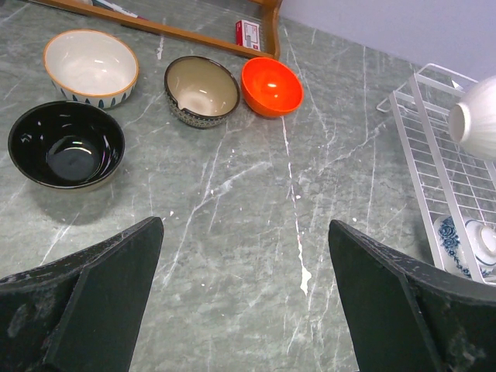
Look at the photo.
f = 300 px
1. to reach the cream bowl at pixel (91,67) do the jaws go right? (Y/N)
N
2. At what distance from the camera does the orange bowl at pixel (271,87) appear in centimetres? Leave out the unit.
54.0
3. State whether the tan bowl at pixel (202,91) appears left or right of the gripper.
left
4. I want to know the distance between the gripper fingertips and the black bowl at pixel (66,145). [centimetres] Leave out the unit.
31.9
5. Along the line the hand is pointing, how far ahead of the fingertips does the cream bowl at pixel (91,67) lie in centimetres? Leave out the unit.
32.3
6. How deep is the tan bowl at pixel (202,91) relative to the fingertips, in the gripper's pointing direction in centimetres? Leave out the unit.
34.7
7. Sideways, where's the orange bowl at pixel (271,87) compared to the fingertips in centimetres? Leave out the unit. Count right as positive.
3.7
